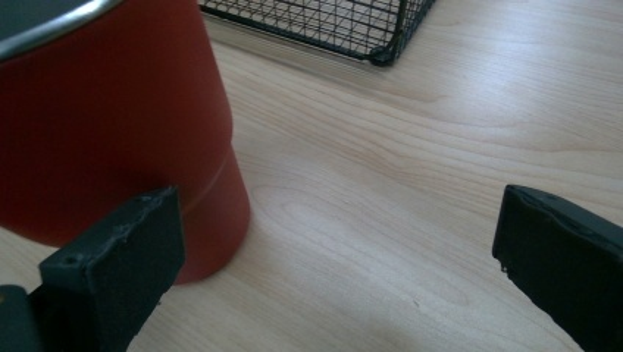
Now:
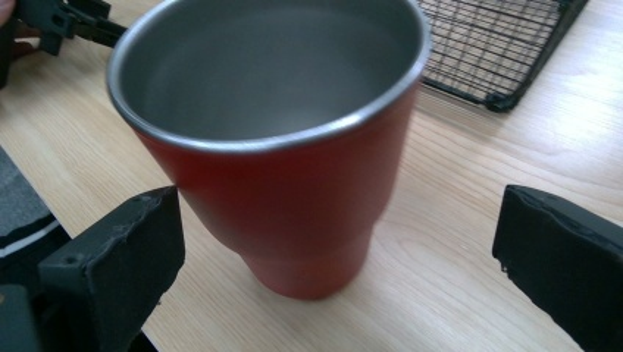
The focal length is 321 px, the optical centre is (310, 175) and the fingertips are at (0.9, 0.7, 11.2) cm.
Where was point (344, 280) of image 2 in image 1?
[226, 255]
